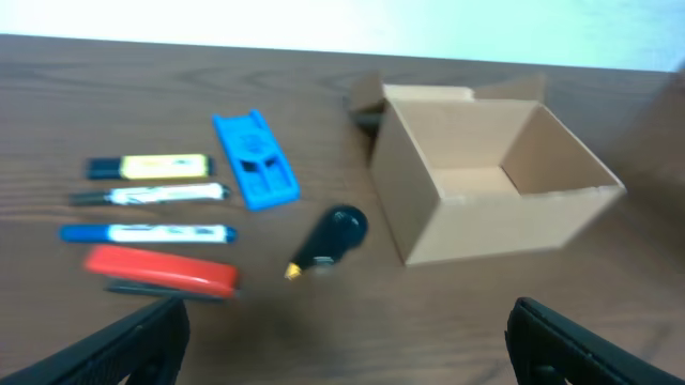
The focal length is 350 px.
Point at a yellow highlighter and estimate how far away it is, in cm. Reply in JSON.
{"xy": [186, 165], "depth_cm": 35.4}
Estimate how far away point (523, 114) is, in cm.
39.9
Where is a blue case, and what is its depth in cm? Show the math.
Position in the image: (270, 187)
Opposite edges: (232, 167), (279, 147)
Size in the image = √((279 − 232)² + (167 − 147)²) = 51 px
Physical size ≈ 5.4 cm
Distance = focal length × physical size ÷ size in the image = 350 × 5.4 ÷ 51 = 37.1 cm
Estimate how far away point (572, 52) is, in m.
0.75
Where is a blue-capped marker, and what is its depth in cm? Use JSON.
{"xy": [75, 233], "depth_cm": 28.8}
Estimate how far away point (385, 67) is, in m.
0.60
